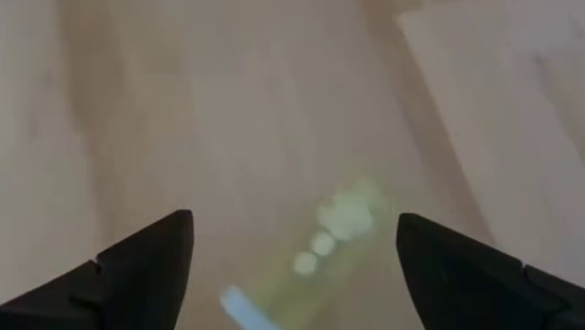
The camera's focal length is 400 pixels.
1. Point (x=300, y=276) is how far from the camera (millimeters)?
That's 142 mm.
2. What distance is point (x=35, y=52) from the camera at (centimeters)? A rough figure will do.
Its depth is about 16 cm.
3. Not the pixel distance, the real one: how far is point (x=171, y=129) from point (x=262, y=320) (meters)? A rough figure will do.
0.08 m or so.
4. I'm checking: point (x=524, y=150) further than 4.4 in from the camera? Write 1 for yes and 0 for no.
1
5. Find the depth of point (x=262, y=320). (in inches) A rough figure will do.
Its depth is about 5 in.
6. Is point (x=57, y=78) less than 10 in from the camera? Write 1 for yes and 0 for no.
1
